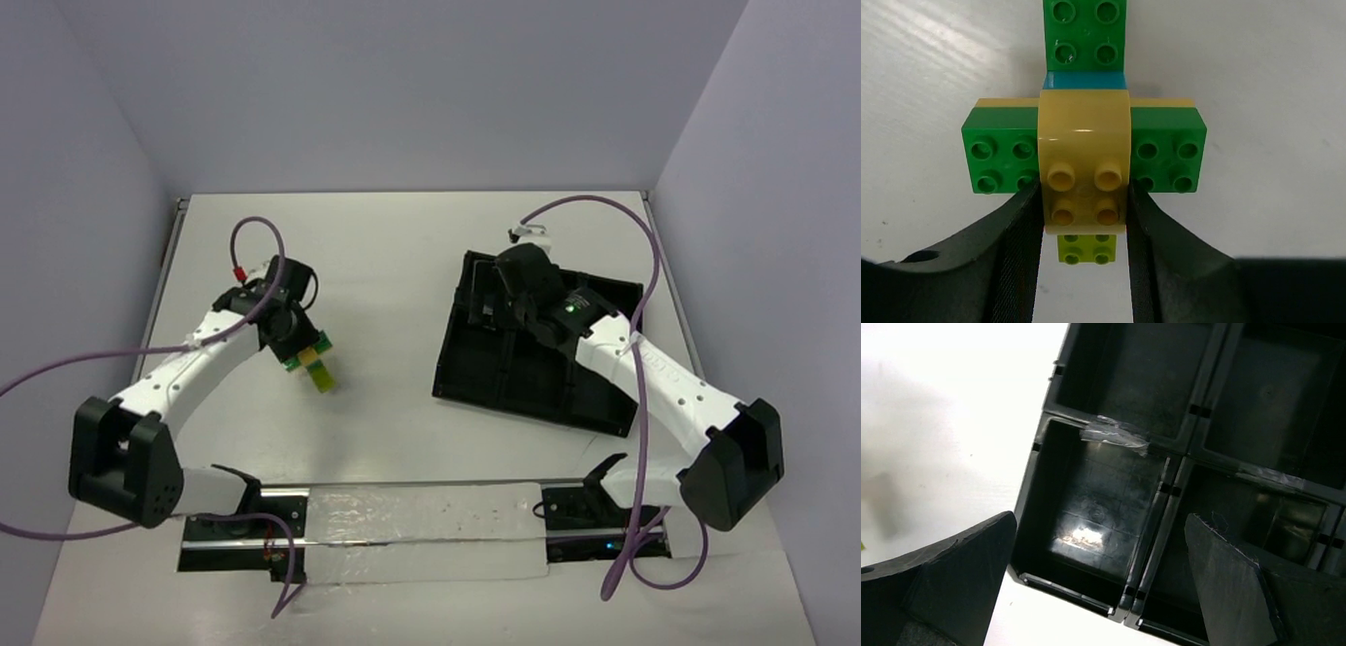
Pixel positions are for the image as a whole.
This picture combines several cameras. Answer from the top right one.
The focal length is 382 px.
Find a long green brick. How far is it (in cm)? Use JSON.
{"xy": [1084, 9], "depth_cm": 13.9}
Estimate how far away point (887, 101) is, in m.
0.214
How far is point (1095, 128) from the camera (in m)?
0.126
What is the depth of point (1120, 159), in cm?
13.1
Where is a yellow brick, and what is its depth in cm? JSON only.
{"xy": [1082, 151], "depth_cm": 12.8}
